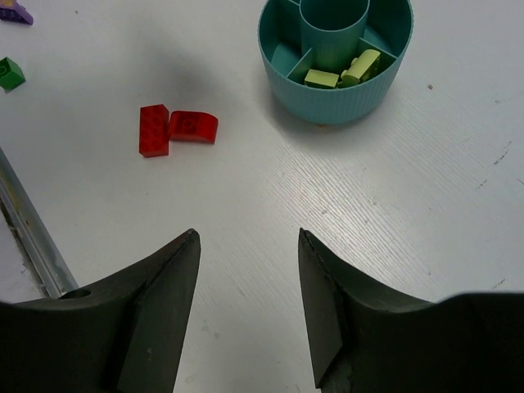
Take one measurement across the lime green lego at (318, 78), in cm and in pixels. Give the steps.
Physical size ≈ 3.2 cm
Edge pixels: (305, 76), (336, 83)
Apparent size = √((336 − 305)² + (83 − 76)²) = 32 px
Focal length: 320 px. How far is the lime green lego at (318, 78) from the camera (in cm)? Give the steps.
Depth = focal length × physical size ÷ apparent size = 320 × 3.2 ÷ 32 = 32.0 cm
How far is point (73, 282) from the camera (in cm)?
39.3
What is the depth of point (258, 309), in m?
0.349
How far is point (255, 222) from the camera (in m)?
0.373
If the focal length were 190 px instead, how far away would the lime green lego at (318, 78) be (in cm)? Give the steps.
Depth = focal length × physical size ÷ apparent size = 190 × 3.2 ÷ 32 = 19.0 cm
